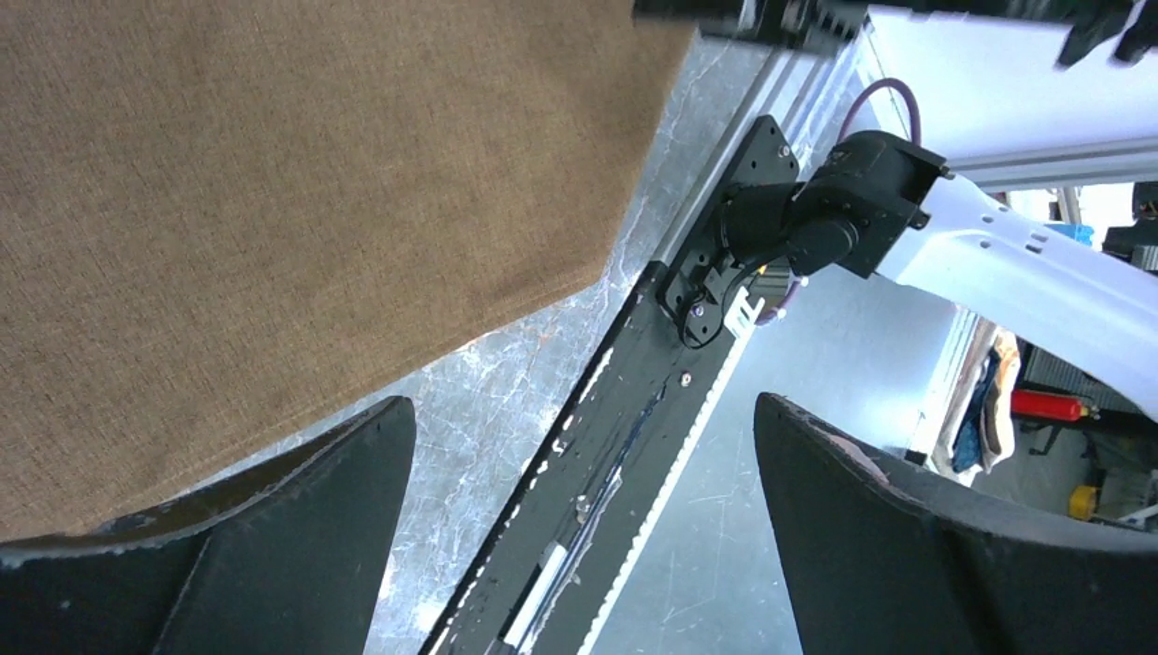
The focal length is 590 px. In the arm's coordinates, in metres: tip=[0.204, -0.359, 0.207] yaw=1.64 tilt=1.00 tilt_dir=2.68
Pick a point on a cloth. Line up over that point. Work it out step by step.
Cloth: at (320, 180)
Going straight down, the gripper lands at: (350, 346)
Error right in the image ≈ -0.012 m
Error up in the image ≈ 0.082 m
Image right, in the arm's axes = (cos(yaw), sin(yaw)) = (cos(1.64), sin(1.64)) = (-0.069, 0.998)
Image up, in the arm's axes = (-sin(yaw), cos(yaw)) = (-0.998, -0.069)
Move = error right × image right + error up × image up = -0.012 × (-0.069, 0.998) + 0.082 × (-0.998, -0.069) = (-0.081, -0.018) m
Target = tip + move = (0.204, -0.359) + (-0.081, -0.018) = (0.123, -0.377) m
Length of the move = √((-0.081)² + (-0.018)²) = 0.083 m
Already lined up (within 0.02 m)? 0.083 ≥ 0.02, so no
